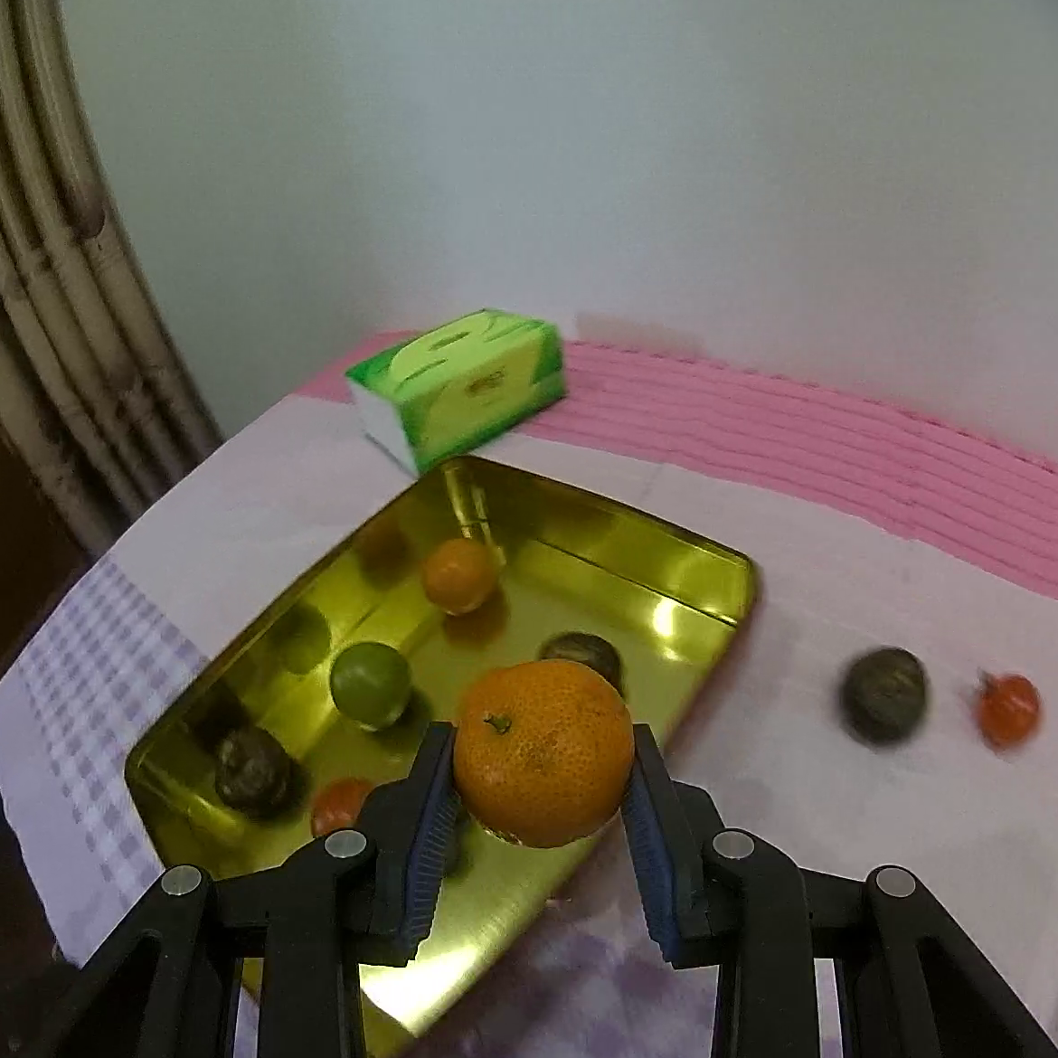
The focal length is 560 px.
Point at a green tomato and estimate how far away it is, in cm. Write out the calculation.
Pixel: (370, 681)
Edge pixels: (334, 660), (406, 705)
Size in the image = √((406 − 334)² + (705 − 660)²) = 85 px
Actual size ≈ 3.7 cm
Depth = focal length × actual size / size in the image = 560 × 3.7 / 85 = 24.4 cm
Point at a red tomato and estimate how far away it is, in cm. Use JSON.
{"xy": [340, 803], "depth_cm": 19.2}
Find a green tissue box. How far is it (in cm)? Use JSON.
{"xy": [435, 395], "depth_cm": 34.6}
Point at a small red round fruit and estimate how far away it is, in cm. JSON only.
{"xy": [1008, 705], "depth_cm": 17.0}
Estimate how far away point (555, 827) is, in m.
0.100
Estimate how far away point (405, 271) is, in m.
0.518
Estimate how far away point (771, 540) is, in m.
0.280
